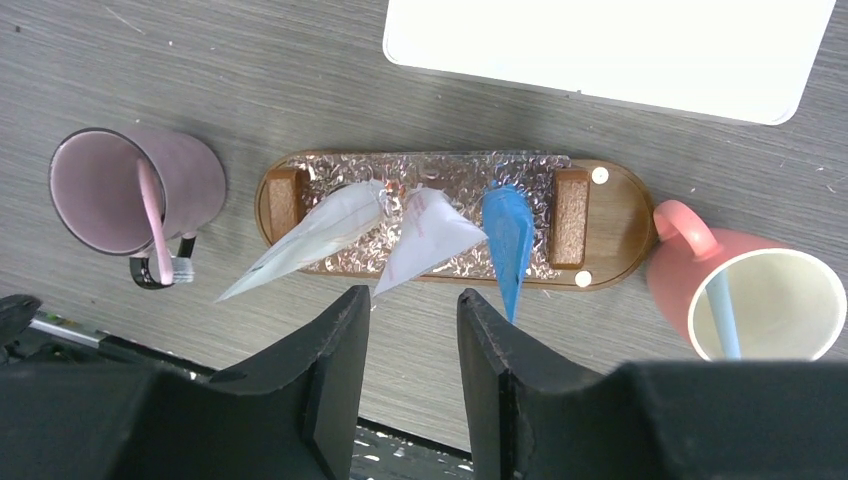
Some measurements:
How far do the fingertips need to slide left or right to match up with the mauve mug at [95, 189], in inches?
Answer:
9.4 in left.
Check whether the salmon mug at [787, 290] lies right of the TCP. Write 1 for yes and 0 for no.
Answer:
1
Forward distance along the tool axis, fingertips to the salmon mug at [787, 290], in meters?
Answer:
~0.069 m.
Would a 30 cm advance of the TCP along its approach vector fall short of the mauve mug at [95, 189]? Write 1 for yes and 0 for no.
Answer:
0
